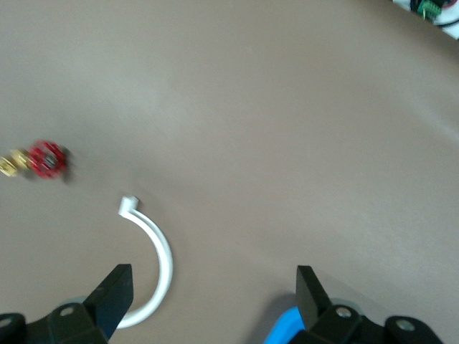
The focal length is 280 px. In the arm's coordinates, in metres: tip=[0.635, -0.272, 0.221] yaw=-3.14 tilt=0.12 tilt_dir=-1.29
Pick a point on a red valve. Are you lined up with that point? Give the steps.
Red valve: at (46, 157)
Spot straight below the gripper: (230, 224)
Gap right in the picture ≈ -0.243 m
Gap up in the picture ≈ 0.096 m
Picture right, in the arm's axes = (cos(yaw), sin(yaw)) = (cos(-3.14), sin(-3.14)) = (-1.000, -0.002)
Picture up, in the arm's axes = (-sin(yaw), cos(yaw)) = (0.002, -1.000)
Move = gap right · picture right + gap up · picture up = -0.243 · (-1.000, -0.002) + 0.096 · (0.002, -1.000) = (0.243, -0.096) m
Goal = tip + move = (0.635, -0.272) + (0.243, -0.096) = (0.878, -0.368) m
Length of the move = √(0.243² + (-0.096)²) = 0.261 m
Lined up (within 0.02 m)? 0.261 ≥ 0.02, so no
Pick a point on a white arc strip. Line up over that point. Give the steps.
White arc strip: at (128, 208)
Spot straight below the gripper: (230, 224)
Gap right in the picture ≈ -0.137 m
Gap up in the picture ≈ 0.026 m
Picture right, in the arm's axes = (cos(yaw), sin(yaw)) = (cos(-3.14), sin(-3.14)) = (-1.000, -0.002)
Picture up, in the arm's axes = (-sin(yaw), cos(yaw)) = (0.002, -1.000)
Move = gap right · picture right + gap up · picture up = -0.137 · (-1.000, -0.002) + 0.026 · (0.002, -1.000) = (0.137, -0.026) m
Goal = tip + move = (0.635, -0.272) + (0.137, -0.026) = (0.772, -0.298) m
Length of the move = √(0.137² + (-0.026)²) = 0.139 m
Lined up before the move (within 0.02 m)? 0.139 ≥ 0.02, so no
